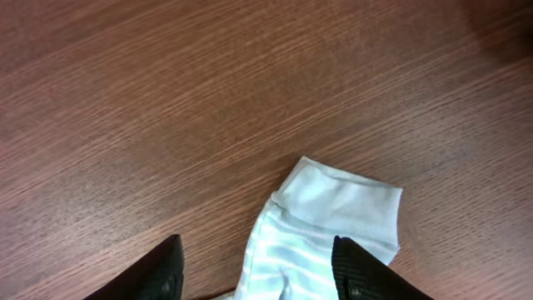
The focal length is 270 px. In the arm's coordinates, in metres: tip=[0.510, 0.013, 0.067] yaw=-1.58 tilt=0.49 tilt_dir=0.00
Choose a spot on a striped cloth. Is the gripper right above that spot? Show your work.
Striped cloth: at (328, 203)
Going straight down, the gripper lands at: (265, 211)
Gap right in the picture ≈ 0.040 m
Gap up in the picture ≈ 0.005 m
Picture right, in the arm's axes = (cos(yaw), sin(yaw)) = (cos(-1.58), sin(-1.58)) = (-0.009, -1.000)
Picture up, in the arm's axes = (-sin(yaw), cos(yaw)) = (1.000, -0.009)
Move = gap right × picture right + gap up × picture up = 0.040 × (-0.009, -1.000) + 0.005 × (1.000, -0.009) = (0.005, -0.040) m
Target = tip + move = (0.510, 0.013) + (0.005, -0.040) = (0.515, -0.027) m
Length of the move = √(0.005² + (-0.040)²) = 0.040 m
Lined up (within 0.02 m)? 0.040 ≥ 0.02, so no
